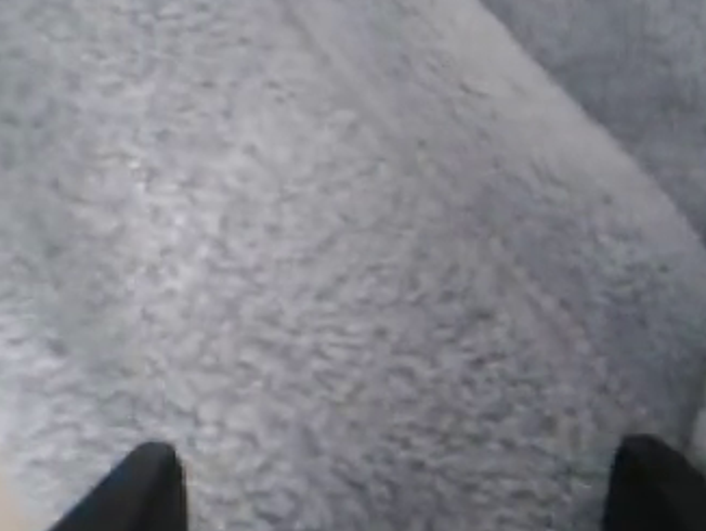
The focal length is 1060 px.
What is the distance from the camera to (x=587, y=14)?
131 millimetres

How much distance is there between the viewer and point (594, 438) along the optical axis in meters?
0.131

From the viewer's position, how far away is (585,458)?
131 mm

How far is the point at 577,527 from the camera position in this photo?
0.431 feet

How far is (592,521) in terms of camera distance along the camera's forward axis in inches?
5.16

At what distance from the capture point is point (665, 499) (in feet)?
0.329
